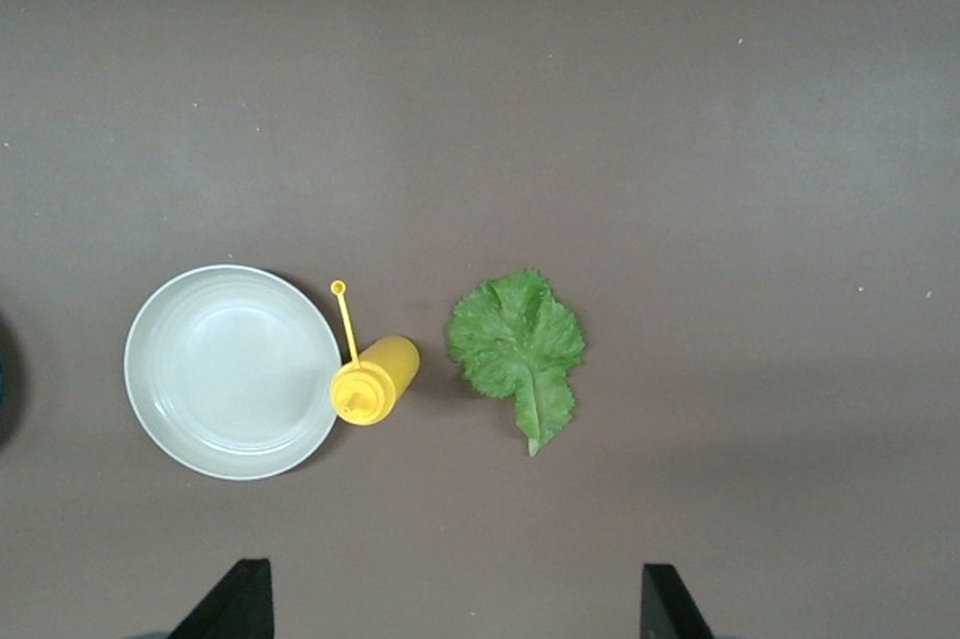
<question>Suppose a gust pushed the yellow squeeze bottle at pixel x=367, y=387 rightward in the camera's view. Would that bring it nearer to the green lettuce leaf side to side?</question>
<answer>yes</answer>
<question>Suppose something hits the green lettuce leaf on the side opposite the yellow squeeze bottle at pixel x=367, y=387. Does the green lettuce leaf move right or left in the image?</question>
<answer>left</answer>
